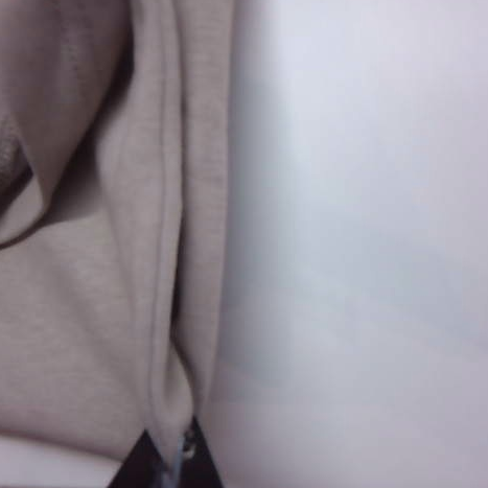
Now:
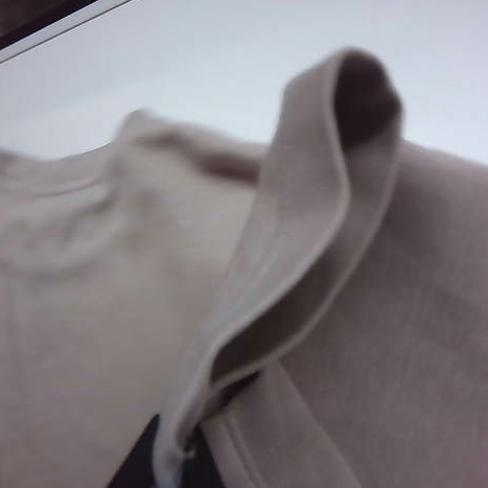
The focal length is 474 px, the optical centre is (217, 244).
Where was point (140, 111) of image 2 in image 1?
out of view
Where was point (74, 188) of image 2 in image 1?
out of view
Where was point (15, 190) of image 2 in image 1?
out of view
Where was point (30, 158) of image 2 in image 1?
out of view
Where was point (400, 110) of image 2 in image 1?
out of view
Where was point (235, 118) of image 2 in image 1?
out of view
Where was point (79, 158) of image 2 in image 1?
out of view
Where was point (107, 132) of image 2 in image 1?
out of view
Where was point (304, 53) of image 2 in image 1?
out of view
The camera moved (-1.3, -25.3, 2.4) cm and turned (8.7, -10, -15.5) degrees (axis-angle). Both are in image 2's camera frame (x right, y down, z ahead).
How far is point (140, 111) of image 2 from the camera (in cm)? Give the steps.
Same point in image 1: out of view, so can't triangulate
Depth by eye ≈ 28.7 cm
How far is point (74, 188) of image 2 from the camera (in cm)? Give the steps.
Same point in image 1: out of view, so can't triangulate
Depth by eye ≈ 30.3 cm
